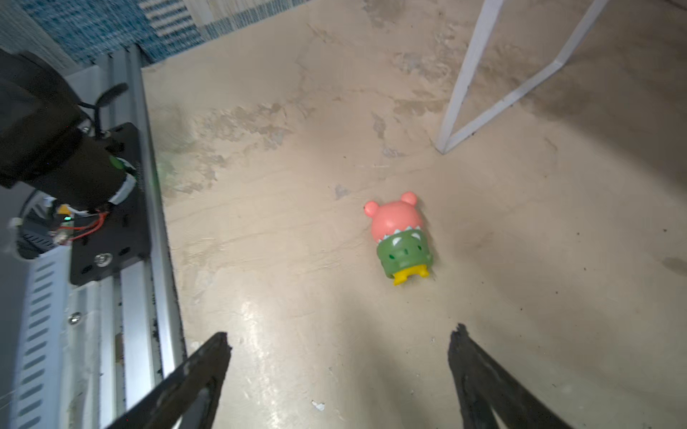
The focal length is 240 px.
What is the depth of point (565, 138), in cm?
25.1
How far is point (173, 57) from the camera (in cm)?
40.4
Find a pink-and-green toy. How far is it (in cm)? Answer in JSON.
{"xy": [404, 255], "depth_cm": 17.5}
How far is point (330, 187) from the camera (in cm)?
25.4
